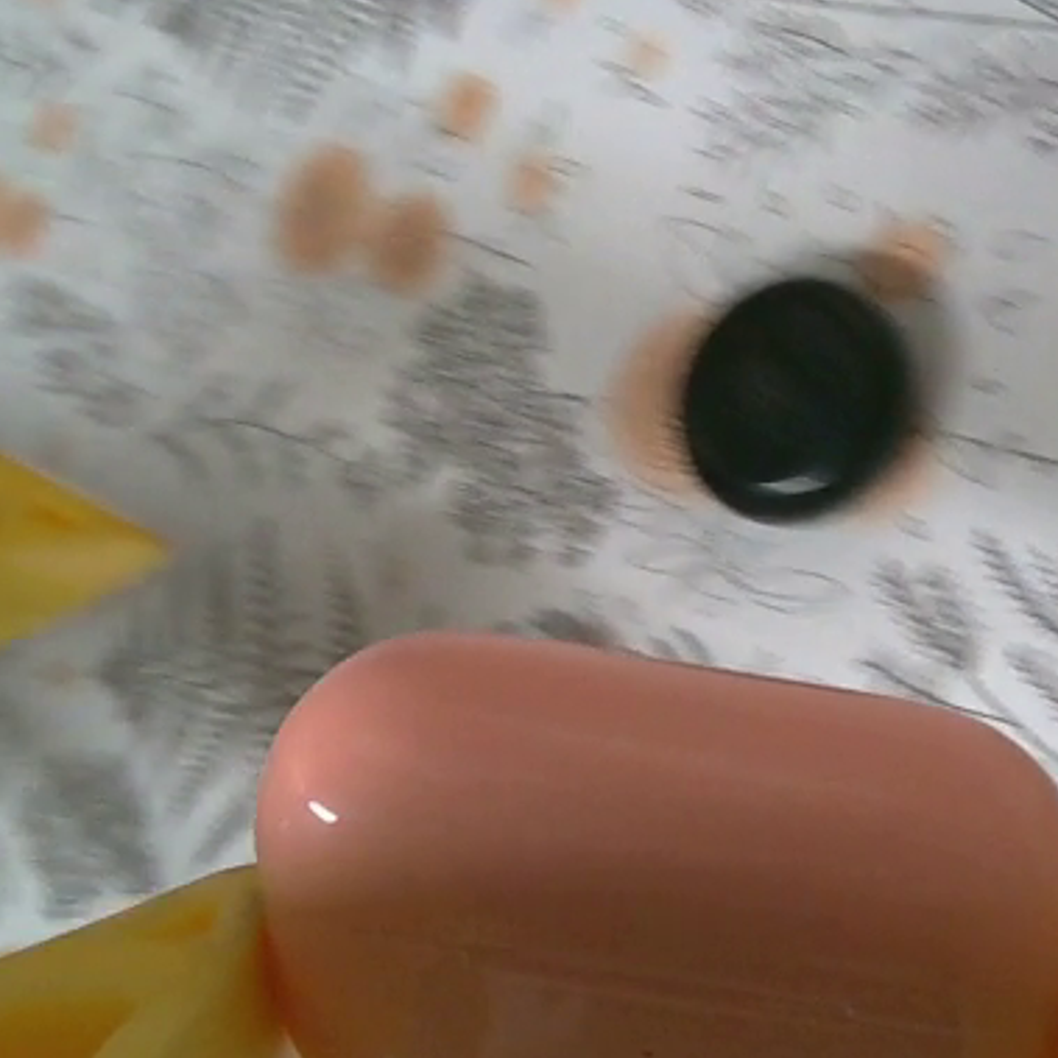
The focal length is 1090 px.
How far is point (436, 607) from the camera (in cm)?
27.0
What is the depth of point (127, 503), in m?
0.349
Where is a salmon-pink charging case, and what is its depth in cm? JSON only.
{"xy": [609, 908], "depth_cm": 7.2}
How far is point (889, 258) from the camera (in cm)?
22.0
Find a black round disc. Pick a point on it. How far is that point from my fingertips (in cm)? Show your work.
Where the fingertips would meet: pixel (658, 919), depth ≈ 9.3 cm
Black round disc: pixel (799, 381), depth ≈ 20.4 cm
Forward = object depth − fingertip depth = 20.4 − 9.3 = 11.1 cm
Right of the fingertips ≈ 2.8 cm
Down from the fingertips ≈ -5.9 cm
Total distance = √(forward² + right² + down²) = √(11.1² + 2.8² + (-5.9)²) = 12.9 cm
